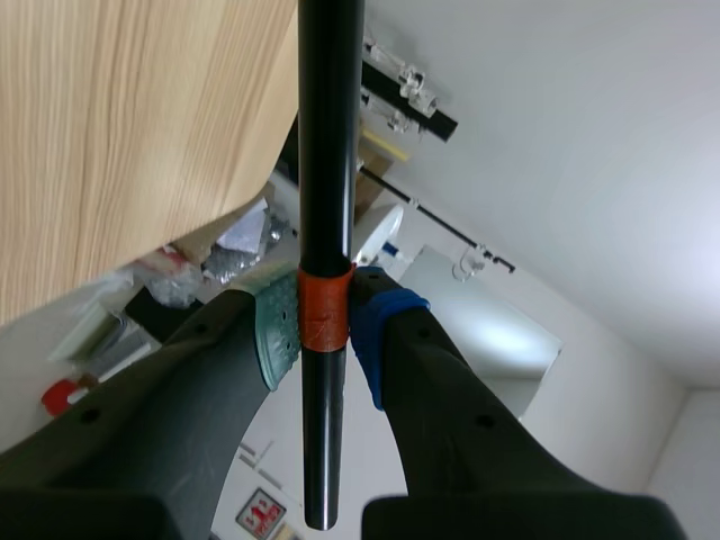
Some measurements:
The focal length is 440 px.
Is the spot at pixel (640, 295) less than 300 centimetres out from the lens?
yes

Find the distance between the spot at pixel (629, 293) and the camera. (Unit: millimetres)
approx. 1988 millimetres

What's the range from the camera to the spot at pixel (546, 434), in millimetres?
approx. 2231 millimetres

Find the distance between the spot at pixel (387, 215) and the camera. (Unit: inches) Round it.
approx. 82 inches

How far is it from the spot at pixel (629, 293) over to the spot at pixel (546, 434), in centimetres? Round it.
approx. 83 centimetres

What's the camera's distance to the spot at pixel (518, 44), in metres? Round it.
approx. 1.33 metres

